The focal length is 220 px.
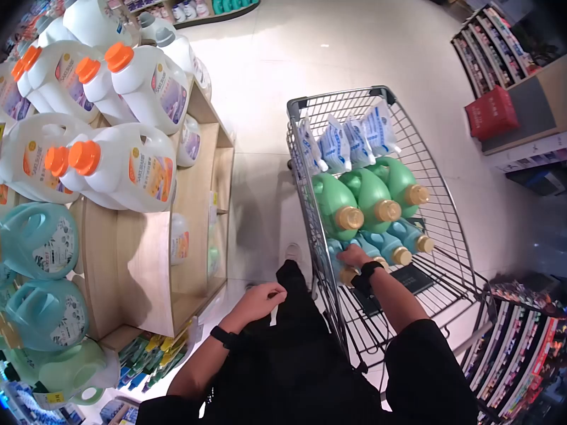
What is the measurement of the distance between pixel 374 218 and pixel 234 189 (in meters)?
0.94

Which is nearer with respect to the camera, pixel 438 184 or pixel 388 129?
pixel 438 184

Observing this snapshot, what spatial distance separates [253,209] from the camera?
1330mm

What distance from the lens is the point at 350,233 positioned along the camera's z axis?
0.59 meters

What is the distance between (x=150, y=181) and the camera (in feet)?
1.31

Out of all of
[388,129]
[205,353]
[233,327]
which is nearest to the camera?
[205,353]

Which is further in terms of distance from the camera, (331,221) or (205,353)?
(331,221)

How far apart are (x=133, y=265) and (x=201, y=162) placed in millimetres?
540

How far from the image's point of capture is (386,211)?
21.10 inches

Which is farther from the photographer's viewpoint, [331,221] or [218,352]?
[331,221]

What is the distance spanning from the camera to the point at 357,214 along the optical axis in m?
0.52

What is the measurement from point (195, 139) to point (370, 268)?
773 mm

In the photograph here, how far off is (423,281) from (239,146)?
1240 mm

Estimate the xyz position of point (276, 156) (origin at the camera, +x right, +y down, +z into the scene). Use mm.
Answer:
(-44, -353, 1347)

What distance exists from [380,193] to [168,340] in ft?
2.64

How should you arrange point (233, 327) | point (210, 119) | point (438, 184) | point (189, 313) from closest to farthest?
point (233, 327) → point (438, 184) → point (189, 313) → point (210, 119)

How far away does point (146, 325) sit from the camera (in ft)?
1.65

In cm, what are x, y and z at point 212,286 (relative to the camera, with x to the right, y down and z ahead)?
(-35.6, 37.1, 100.9)

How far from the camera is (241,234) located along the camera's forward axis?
133.4 cm

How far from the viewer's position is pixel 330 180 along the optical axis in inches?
23.74

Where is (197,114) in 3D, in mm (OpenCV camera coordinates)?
(-358, -415, 802)

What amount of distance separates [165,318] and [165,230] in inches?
9.99

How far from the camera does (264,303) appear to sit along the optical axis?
0.42 m
